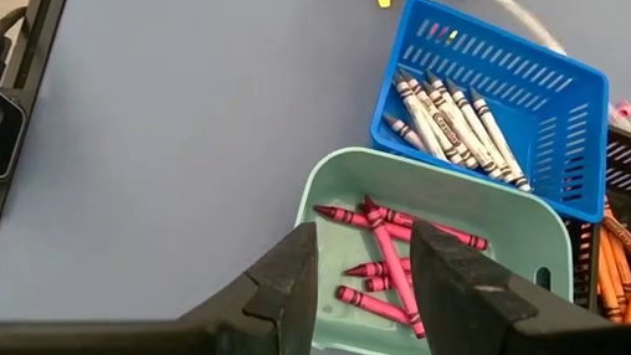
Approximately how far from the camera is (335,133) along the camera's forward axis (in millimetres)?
285

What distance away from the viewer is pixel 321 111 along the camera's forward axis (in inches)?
11.35

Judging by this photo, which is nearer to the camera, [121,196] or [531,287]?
[531,287]

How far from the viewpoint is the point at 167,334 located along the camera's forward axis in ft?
0.118

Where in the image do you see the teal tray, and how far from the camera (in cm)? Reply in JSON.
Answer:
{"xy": [340, 191], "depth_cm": 26.0}

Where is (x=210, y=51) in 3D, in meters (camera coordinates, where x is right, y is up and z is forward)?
(-0.074, 0.089, 0.288)

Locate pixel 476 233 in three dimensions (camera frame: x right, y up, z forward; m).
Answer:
(0.110, -0.039, 0.275)

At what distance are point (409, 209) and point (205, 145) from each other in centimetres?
14.1

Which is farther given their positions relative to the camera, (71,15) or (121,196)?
(71,15)

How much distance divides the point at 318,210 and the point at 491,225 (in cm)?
11.5

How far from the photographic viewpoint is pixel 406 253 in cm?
26.3

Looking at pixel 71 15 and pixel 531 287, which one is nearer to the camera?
pixel 531 287

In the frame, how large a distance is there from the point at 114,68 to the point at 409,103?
201mm

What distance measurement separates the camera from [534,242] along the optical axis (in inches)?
9.49

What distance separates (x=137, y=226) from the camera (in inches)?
9.66

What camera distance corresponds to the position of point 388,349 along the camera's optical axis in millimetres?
221

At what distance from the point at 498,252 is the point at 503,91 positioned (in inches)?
4.89

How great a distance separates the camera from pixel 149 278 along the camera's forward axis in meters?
0.238
